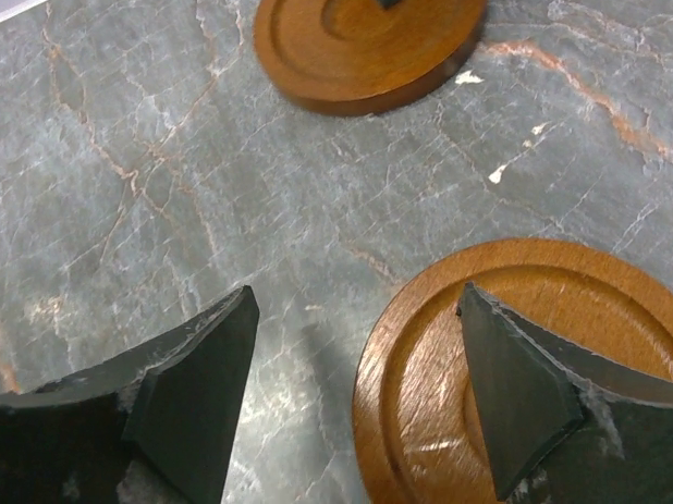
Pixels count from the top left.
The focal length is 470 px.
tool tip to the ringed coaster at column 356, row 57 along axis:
11.0 centimeters
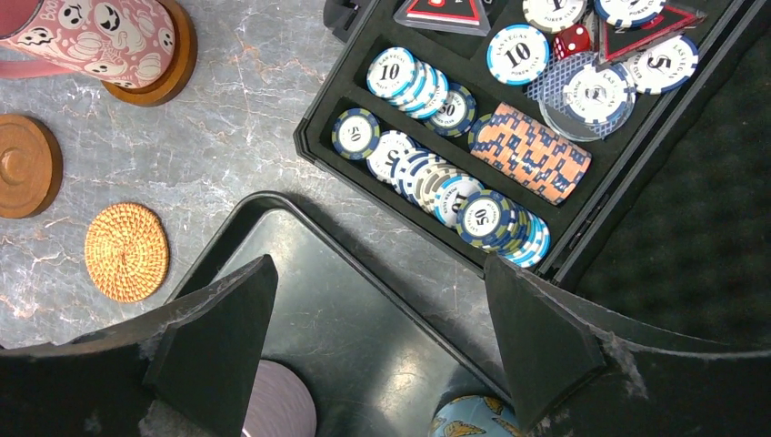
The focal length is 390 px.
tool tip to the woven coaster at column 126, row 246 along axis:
14.3 centimeters
